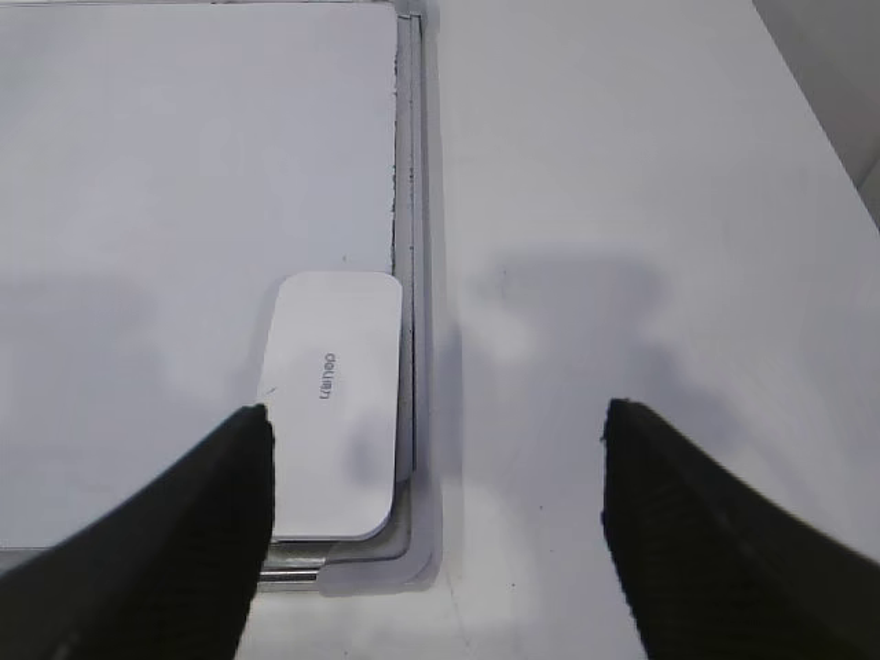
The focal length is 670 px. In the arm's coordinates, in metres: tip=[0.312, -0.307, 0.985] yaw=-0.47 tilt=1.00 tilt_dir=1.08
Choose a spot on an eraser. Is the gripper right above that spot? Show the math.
Eraser: at (337, 399)
Going straight down, the gripper lands at: (417, 612)
Offset right in the picture ≈ -0.035 m
Offset up in the picture ≈ 0.078 m
Picture right, in the arm's axes = (cos(yaw), sin(yaw)) = (cos(-0.47), sin(-0.47)) = (0.892, -0.453)
Picture up, in the arm's axes = (-sin(yaw), cos(yaw)) = (0.453, 0.892)
Move = offset right × picture right + offset up × picture up = -0.035 × (0.892, -0.453) + 0.078 × (0.453, 0.892) = (0.004, 0.085) m
Target = tip + move = (0.312, -0.307) + (0.004, 0.085) = (0.316, -0.222) m
Length of the move = √(0.004² + 0.085²) = 0.085 m
Lined up (within 0.02 m)? 0.085 ≥ 0.02, so no
